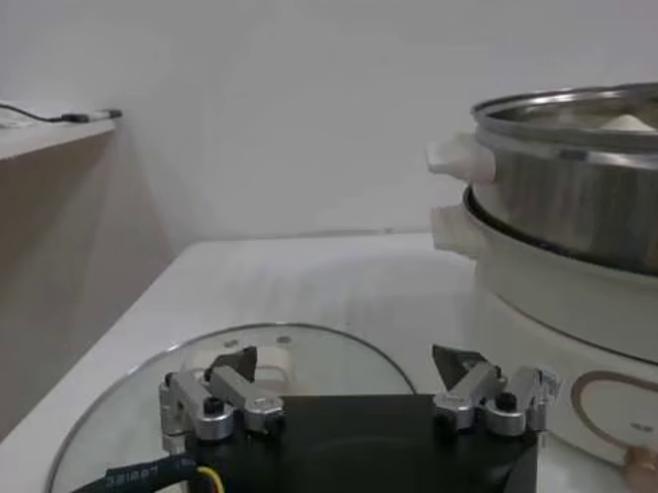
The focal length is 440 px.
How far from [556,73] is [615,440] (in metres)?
0.517

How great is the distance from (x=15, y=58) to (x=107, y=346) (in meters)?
0.501

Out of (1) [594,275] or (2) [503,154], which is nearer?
(1) [594,275]

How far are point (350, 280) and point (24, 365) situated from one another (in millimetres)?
740

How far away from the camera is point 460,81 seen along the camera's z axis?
2.068ft

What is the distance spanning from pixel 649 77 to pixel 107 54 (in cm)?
77.3

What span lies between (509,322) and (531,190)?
0.335ft

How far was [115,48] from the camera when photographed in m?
0.648

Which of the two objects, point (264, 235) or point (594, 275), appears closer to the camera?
point (594, 275)

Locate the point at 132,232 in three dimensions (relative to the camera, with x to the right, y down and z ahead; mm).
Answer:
(-340, -24, 753)

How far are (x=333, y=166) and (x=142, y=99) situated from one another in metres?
0.310

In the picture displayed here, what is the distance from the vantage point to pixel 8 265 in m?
0.791

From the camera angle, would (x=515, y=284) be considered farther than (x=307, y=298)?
No

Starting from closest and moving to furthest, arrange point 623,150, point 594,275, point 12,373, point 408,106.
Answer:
point 623,150
point 594,275
point 408,106
point 12,373

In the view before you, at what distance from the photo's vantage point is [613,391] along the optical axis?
0.877 feet

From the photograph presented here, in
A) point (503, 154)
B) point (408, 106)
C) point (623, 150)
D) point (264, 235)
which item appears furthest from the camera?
point (264, 235)

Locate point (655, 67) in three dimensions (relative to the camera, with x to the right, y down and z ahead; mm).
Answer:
(444, -243, 600)

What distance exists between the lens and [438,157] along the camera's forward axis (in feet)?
1.075

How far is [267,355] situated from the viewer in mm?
325

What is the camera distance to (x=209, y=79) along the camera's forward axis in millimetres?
654

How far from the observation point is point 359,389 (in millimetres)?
379

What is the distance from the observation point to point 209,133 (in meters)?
0.684

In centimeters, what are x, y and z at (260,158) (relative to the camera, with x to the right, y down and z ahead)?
(-10.8, -13.8, 69.4)
